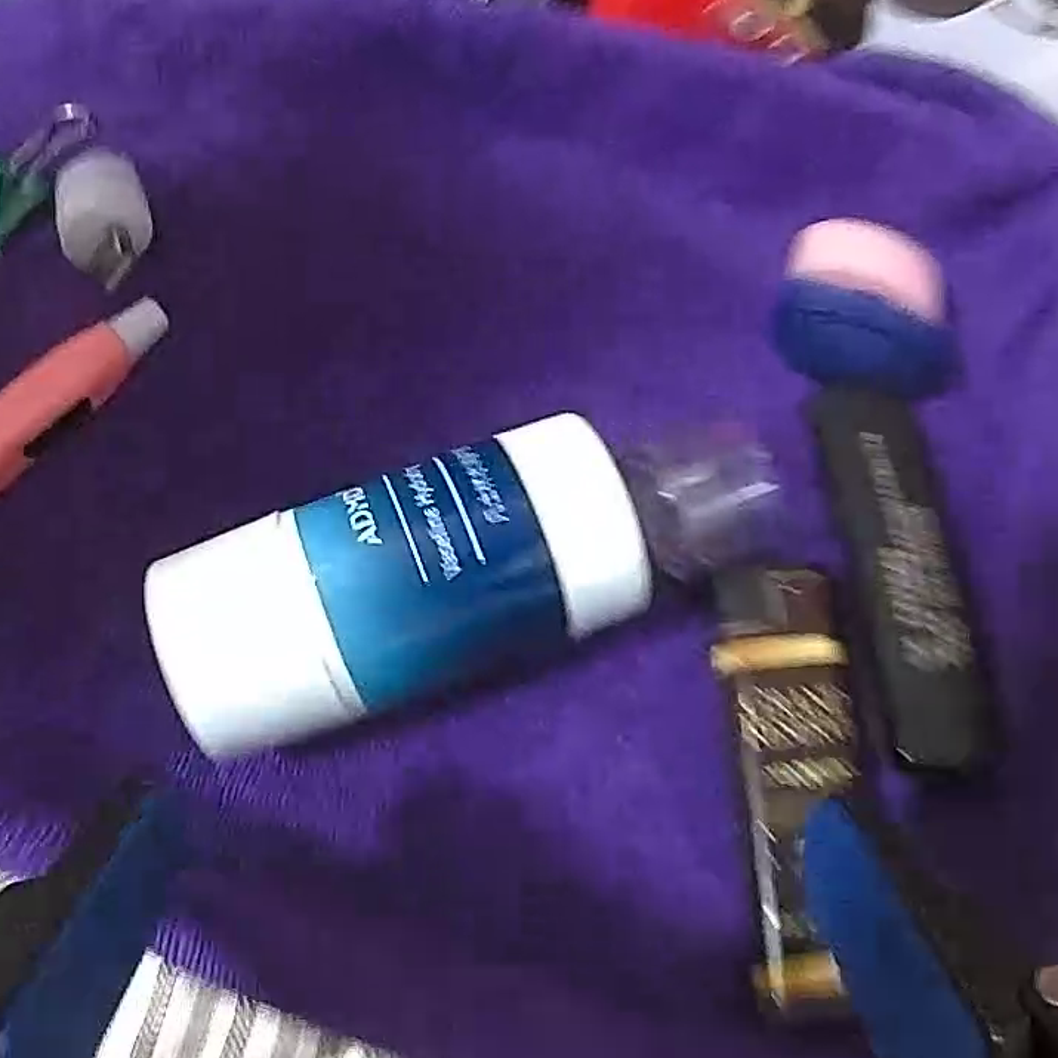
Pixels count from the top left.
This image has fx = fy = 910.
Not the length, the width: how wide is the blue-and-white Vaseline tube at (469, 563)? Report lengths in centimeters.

About 3.4 centimeters.

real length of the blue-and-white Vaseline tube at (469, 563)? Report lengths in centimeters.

About 7.5 centimeters.

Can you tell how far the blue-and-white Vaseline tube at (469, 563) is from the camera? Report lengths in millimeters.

About 133 millimeters.

